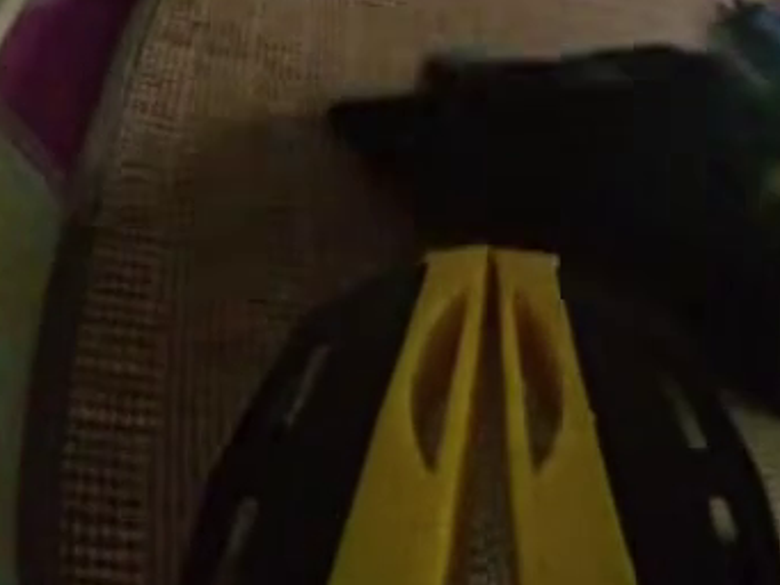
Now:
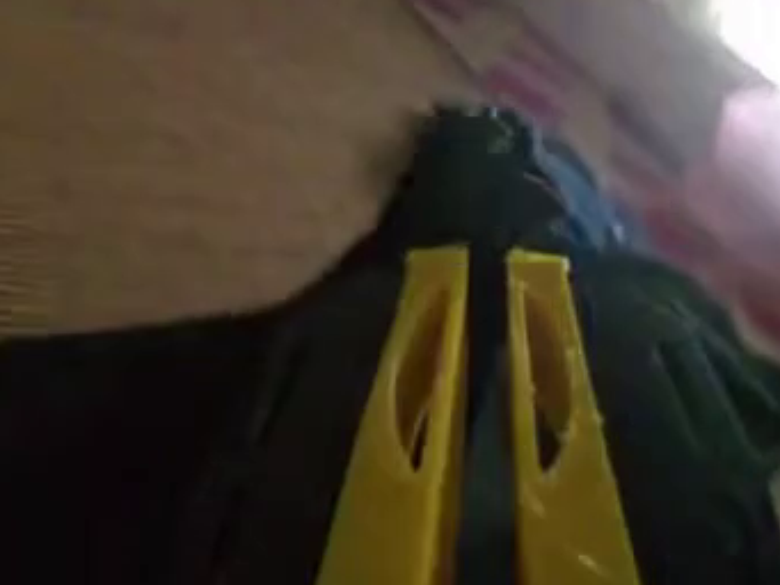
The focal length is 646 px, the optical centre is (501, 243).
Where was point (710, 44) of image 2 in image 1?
out of view
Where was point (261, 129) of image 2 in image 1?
out of view
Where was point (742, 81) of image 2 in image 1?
out of view
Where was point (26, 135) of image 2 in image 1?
out of view
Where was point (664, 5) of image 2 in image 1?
out of view
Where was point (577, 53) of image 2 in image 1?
out of view
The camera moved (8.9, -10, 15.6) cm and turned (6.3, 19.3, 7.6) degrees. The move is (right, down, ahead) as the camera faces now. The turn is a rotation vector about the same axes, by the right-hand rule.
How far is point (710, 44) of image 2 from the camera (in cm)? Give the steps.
Same point in image 1: out of view, so can't triangulate
Depth by eye ≈ 161.3 cm
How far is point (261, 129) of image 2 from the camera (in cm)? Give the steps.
Same point in image 1: out of view, so can't triangulate
Depth by eye ≈ 63.3 cm
